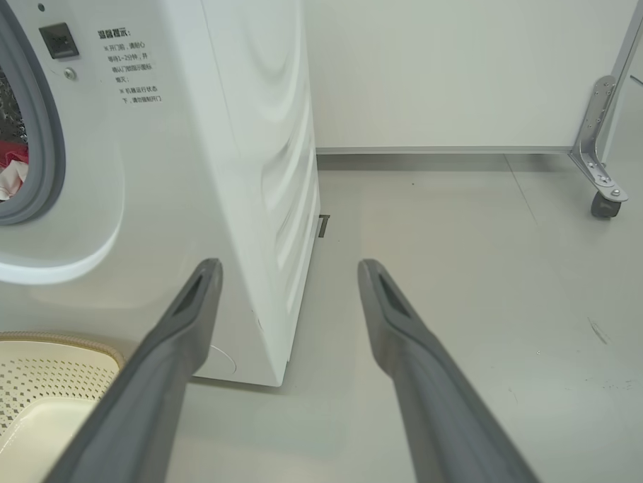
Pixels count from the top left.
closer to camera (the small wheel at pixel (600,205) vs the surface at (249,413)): The surface at (249,413).
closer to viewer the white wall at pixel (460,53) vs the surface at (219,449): The surface at (219,449).
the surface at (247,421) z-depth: 45.8cm.
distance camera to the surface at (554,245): 70.9cm.
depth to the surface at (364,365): 52.3cm.
